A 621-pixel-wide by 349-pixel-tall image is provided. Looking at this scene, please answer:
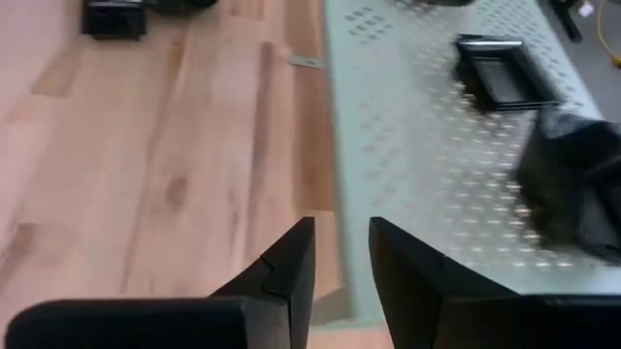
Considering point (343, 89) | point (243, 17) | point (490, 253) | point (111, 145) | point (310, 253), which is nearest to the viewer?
point (310, 253)

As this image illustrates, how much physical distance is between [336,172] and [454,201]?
0.228ft

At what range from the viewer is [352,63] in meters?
0.206

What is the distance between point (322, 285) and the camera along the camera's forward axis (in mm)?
287

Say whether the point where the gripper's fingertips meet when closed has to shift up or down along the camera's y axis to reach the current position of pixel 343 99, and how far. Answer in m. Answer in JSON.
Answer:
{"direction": "up", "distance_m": 0.064}

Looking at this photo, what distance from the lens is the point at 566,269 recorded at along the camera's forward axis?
174 millimetres

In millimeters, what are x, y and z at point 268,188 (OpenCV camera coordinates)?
(-48, 14, 316)

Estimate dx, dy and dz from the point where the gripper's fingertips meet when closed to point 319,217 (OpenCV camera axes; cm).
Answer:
(-0.7, 2.5, 20.7)

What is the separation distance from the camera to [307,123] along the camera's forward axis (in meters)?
0.366

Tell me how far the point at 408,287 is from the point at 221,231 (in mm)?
241

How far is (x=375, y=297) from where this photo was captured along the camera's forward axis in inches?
5.48

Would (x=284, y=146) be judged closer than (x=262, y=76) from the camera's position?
Yes

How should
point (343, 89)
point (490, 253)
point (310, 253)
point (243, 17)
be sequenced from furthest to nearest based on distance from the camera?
point (243, 17) > point (343, 89) > point (490, 253) > point (310, 253)

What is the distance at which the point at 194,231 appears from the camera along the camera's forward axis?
0.915 feet

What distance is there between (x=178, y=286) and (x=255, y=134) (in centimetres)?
16.8

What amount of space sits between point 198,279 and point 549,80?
1.018 ft

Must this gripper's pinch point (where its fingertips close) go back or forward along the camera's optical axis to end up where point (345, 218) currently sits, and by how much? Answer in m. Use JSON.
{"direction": "forward", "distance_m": 0.045}

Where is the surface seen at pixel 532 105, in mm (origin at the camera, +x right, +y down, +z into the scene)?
(143, -46, 206)

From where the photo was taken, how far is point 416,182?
175mm

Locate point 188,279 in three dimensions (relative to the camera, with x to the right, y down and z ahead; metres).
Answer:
(-0.106, 0.088, 0.260)

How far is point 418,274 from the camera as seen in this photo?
6.5cm

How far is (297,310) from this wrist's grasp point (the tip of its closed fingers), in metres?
0.046

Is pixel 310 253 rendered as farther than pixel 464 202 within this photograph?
No

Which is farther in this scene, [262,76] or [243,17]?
[243,17]

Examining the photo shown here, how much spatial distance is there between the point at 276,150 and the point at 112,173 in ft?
0.509

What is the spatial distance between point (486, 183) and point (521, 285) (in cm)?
5.9

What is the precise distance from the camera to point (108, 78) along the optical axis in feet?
1.070
